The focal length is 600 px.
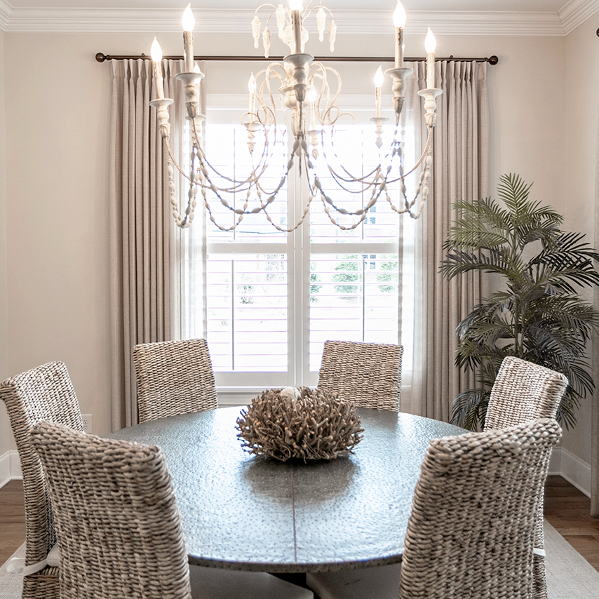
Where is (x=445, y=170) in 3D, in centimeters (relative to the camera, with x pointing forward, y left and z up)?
(370, -90, 80)

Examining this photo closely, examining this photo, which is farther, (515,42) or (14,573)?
(515,42)

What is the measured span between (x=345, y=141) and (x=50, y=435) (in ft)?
9.54

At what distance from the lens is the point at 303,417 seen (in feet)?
6.21

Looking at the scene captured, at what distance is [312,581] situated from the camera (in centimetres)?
174

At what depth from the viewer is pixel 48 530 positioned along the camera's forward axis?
1.97 m

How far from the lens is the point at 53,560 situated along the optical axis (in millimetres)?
1939

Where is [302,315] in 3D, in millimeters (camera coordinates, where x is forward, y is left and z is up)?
(3871, -20, -103)

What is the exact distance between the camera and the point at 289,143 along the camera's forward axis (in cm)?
394

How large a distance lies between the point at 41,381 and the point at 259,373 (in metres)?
1.89

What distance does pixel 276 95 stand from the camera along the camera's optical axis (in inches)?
148

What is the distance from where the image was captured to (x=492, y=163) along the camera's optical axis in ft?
12.5

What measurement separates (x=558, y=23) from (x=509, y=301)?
6.28 feet

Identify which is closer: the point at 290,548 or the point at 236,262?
the point at 290,548

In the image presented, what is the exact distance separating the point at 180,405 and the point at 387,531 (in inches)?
62.8

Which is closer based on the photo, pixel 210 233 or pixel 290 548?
pixel 290 548

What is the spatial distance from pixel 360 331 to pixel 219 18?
213cm

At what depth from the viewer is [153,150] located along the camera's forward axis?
144 inches

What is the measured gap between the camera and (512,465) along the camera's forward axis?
1.28m

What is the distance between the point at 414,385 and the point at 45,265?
96.2 inches

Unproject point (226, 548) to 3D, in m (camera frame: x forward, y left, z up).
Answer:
(1.42, 0.17, -0.58)

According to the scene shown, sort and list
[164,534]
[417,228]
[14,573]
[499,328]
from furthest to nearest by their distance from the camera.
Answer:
1. [417,228]
2. [499,328]
3. [14,573]
4. [164,534]

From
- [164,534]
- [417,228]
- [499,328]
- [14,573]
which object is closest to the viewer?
[164,534]
